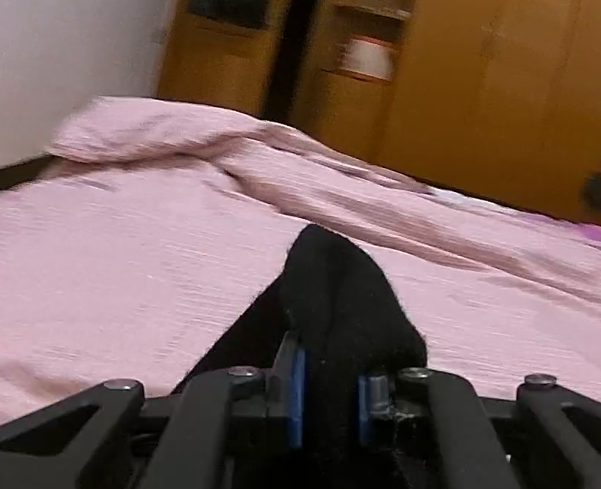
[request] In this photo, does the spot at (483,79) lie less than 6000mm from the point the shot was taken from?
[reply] Yep.
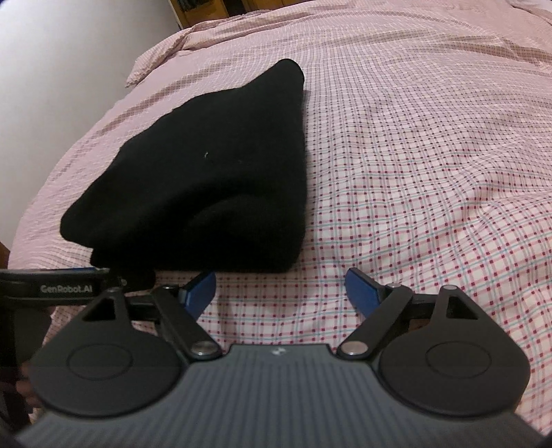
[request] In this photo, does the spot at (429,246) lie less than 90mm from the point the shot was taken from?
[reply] Nope.
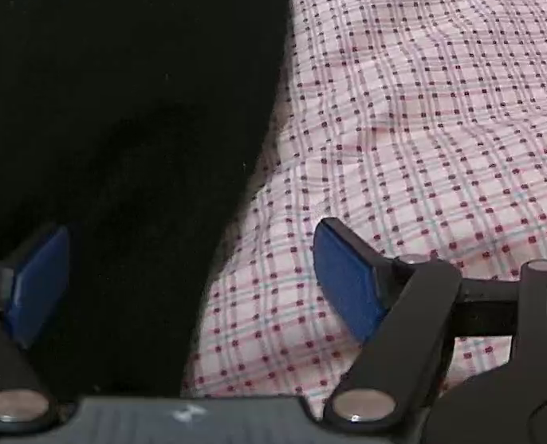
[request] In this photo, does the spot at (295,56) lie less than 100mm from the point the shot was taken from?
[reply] Nope.
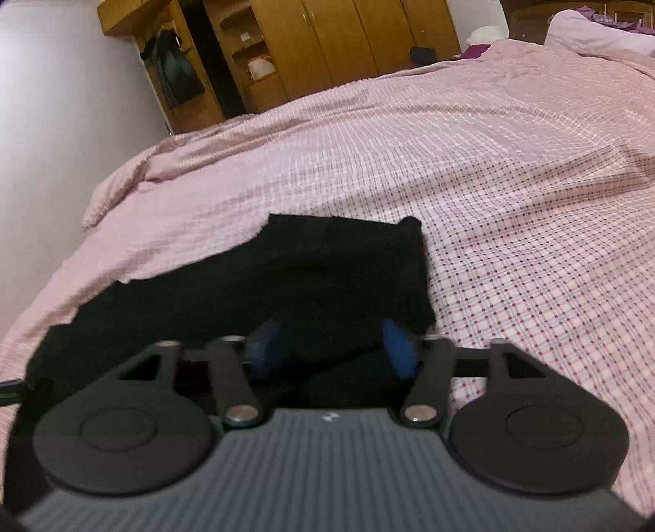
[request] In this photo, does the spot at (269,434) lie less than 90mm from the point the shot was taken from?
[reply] Yep.
